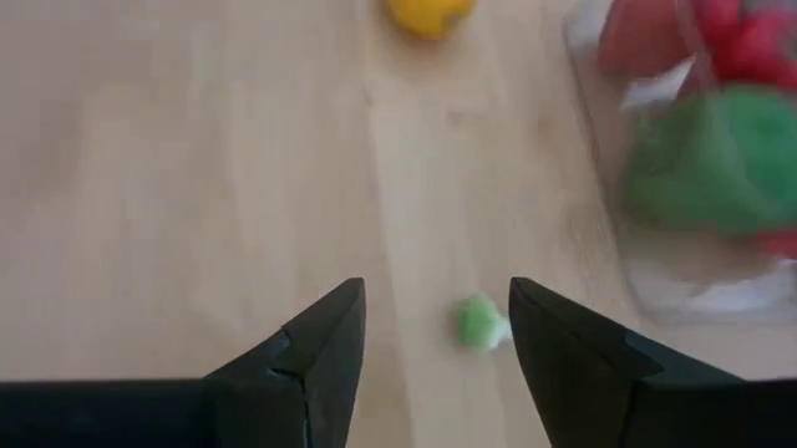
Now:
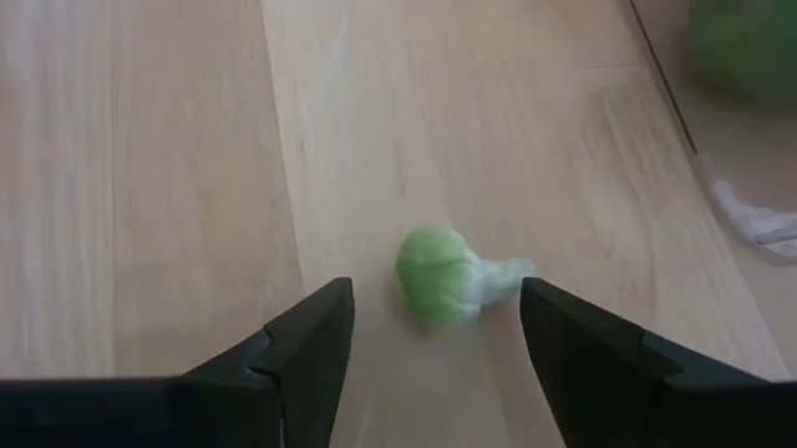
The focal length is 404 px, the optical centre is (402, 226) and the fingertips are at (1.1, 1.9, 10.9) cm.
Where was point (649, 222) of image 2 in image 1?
[593, 297]
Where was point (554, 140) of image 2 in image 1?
[541, 241]
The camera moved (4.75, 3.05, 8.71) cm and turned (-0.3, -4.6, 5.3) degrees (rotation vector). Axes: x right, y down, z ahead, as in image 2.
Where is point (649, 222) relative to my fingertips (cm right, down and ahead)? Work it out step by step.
Match in image 1: (593, 297)
Lens distortion: small
Without the rotation = (593, 297) rotated by (0.3, 4.6, -5.3) degrees = (640, 278)
Disparity in y = 278 - 222 = 56 px
Pixels from centre = 278 - 226 = 52 px
Depth = (focal length · move down - pixels from centre · move ahead) / disparity = (404 · 3.05 - 52 · 8.71) / 56 = (1232.2 - 452.92) / 56 = 779.28 / 56 = 13.9 cm
Right of the camera = (x - centre x) · depth / focal length = (649 - 402) · 13.9 / 404 = 8.5 cm
Down from the camera = (y - centre y) · depth / focal length = (222 - 226) · 13.9 / 404 = -0.1 cm
Offset = (right, down, depth) - fingertips = (8.5, -0.1, 13.9) - (1.1, 1.9, 10.9) = (7.4, -2.0, 3.0) cm
Between the fingers? no
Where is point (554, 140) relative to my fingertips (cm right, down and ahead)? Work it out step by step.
Match in image 1: (541, 241)
Lens distortion: small
Without the rotation = (541, 241) rotated by (0.3, 4.6, -5.3) degrees = (579, 224)
Disparity in y = 224 - 140 = 84 px
Pixels from centre = 224 - 226 = -2 px
Depth = (focal length · move down - pixels from centre · move ahead) / disparity = (404 · 3.05 - (-2) · 8.71) / 84 = (1232.2 - (-17.42)) / 84 = 1249.62 / 84 = 14.9 cm
Right of the camera = (x - centre x) · depth / focal length = (554 - 402) · 14.9 / 404 = 5.6 cm
Down from the camera = (y - centre y) · depth / focal length = (140 - 226) · 14.9 / 404 = -3.2 cm
Offset = (right, down, depth) - fingertips = (5.6, -3.2, 14.9) - (1.1, 1.9, 10.9) = (4.5, -5.1, 4.0) cm
Between the fingers? no
